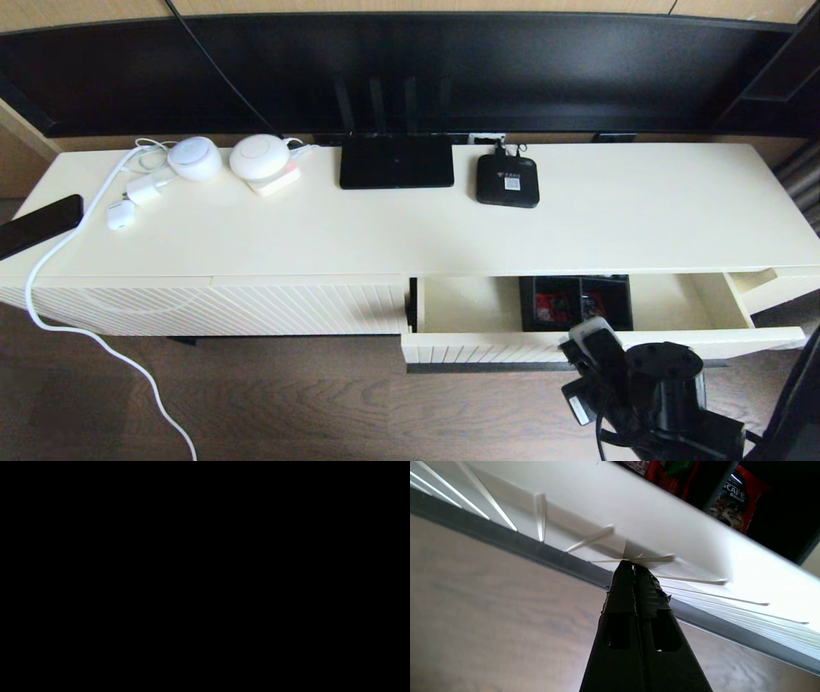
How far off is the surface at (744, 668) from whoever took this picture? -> 62.0 cm.
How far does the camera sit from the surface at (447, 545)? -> 42.7 cm.
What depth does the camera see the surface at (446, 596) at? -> 42.9 cm.
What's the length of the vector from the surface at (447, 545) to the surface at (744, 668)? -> 69.4 cm.
